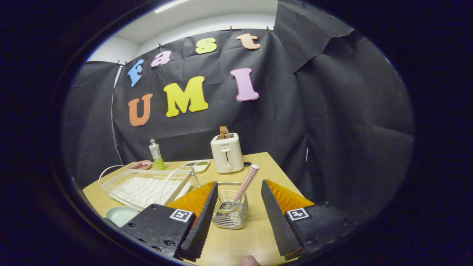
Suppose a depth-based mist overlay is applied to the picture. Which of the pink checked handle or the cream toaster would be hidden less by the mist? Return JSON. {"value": "the pink checked handle"}
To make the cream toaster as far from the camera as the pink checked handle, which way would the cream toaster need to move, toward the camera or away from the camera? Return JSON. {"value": "toward the camera"}
